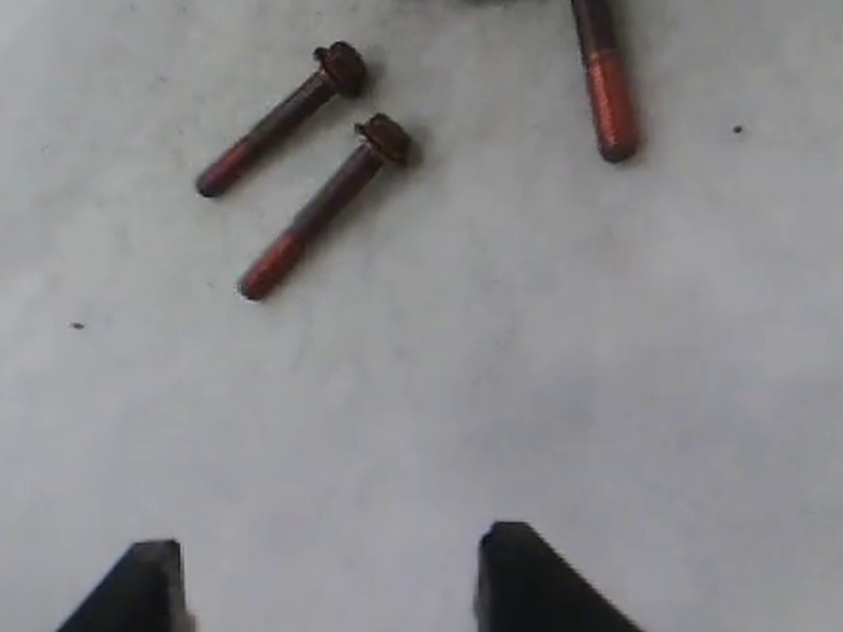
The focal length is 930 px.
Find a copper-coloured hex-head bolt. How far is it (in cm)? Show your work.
Pixel: (340, 74)
Edges: (214, 161), (360, 55)
Size in pixels = √((360 - 214)² + (161 - 55)²) = 180 px
Actual size ≈ 6.3 cm
Distance from the camera = focal length · actual size / size in pixels = 930 · 6.3 / 180 = 32.5 cm
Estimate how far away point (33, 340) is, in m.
0.373
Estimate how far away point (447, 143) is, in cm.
28.5
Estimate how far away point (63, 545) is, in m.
0.333
